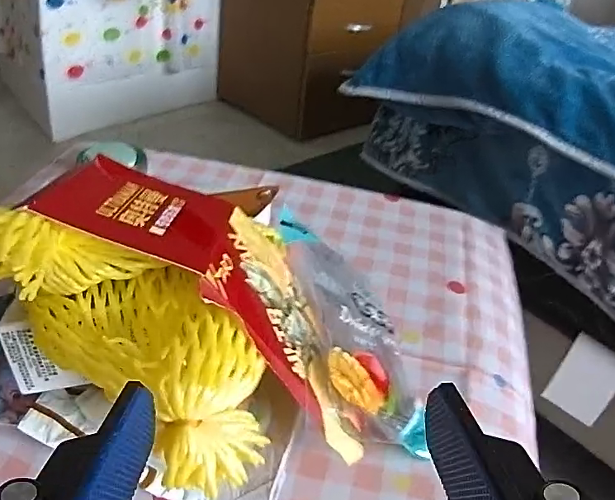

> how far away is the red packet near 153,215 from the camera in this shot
~220 millimeters
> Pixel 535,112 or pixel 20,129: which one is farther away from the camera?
Pixel 20,129
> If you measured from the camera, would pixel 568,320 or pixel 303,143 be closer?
Pixel 568,320
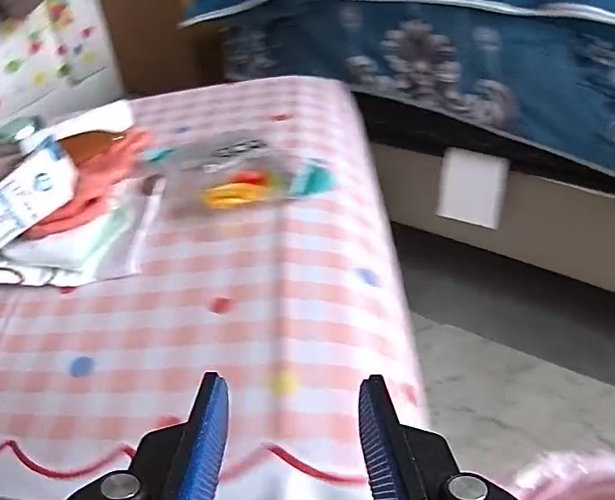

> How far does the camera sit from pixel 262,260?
~316 millimeters
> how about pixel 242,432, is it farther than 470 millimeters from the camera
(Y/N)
N
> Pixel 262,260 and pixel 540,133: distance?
~399 millimeters
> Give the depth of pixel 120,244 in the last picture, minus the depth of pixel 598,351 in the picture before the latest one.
-184 millimeters
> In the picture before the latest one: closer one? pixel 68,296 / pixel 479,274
Pixel 68,296
